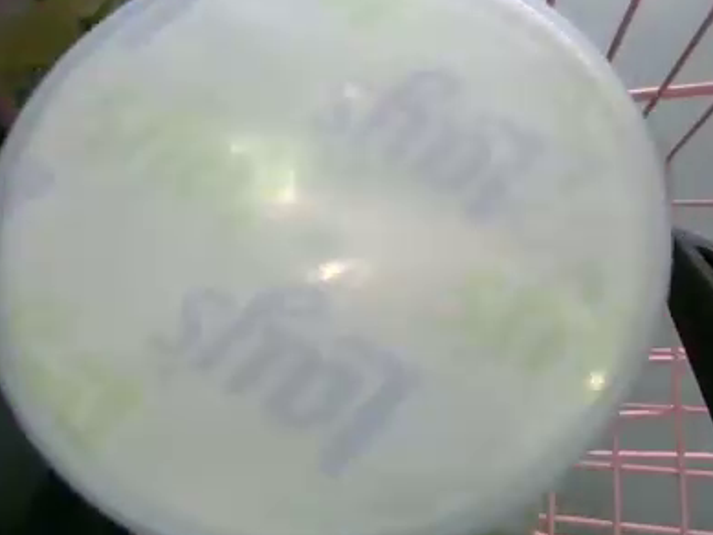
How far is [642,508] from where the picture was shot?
2.273 feet

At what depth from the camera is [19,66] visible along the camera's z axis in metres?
0.285

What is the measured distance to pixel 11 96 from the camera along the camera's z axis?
0.301 metres

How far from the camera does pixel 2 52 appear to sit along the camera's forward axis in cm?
28.3
